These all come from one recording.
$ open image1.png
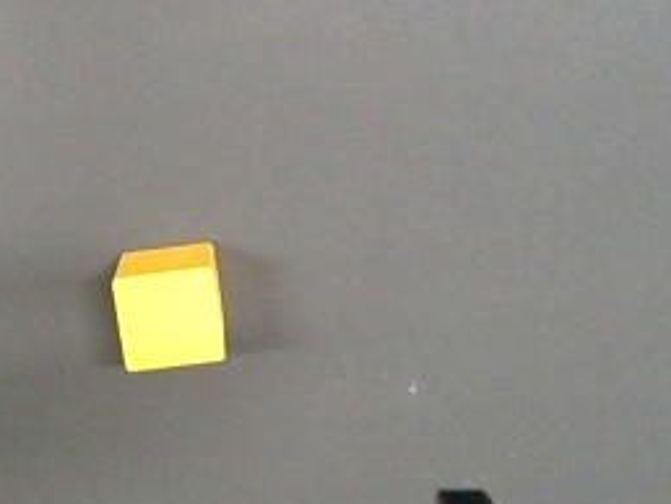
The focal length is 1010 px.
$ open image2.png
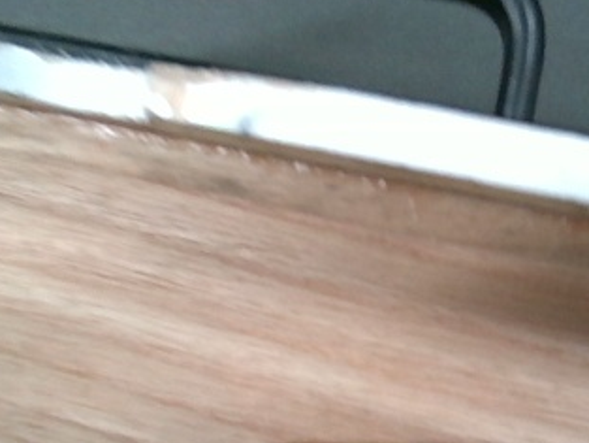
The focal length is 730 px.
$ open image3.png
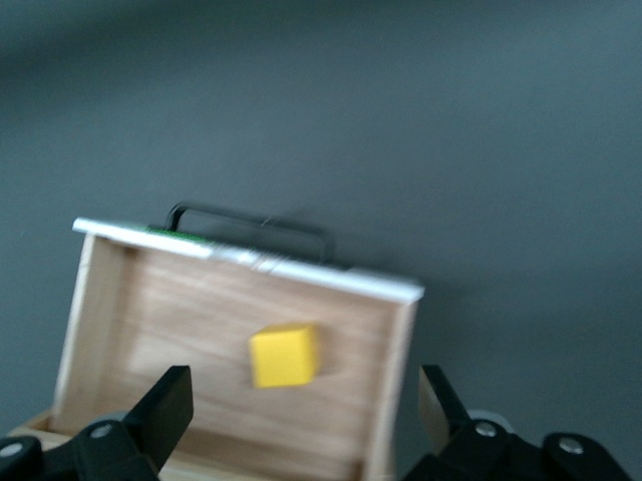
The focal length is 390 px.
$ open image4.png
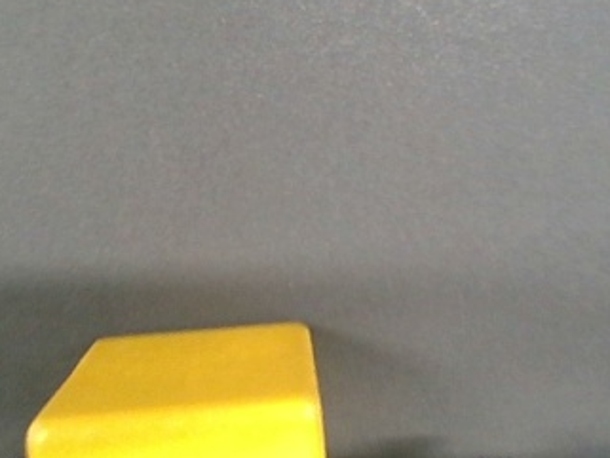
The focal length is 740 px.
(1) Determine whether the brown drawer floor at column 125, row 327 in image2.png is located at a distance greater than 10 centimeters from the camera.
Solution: Yep.
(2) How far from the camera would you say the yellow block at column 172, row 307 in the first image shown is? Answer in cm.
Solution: Around 49.4 centimeters.
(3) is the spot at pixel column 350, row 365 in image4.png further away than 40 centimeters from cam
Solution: Nope.
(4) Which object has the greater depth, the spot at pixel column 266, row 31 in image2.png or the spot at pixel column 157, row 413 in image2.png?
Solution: The spot at pixel column 266, row 31 in image2.png.
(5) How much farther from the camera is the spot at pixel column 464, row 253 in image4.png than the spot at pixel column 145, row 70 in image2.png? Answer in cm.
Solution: 6.1 centimeters.
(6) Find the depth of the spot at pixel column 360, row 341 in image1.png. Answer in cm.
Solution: Around 56.4 centimeters.
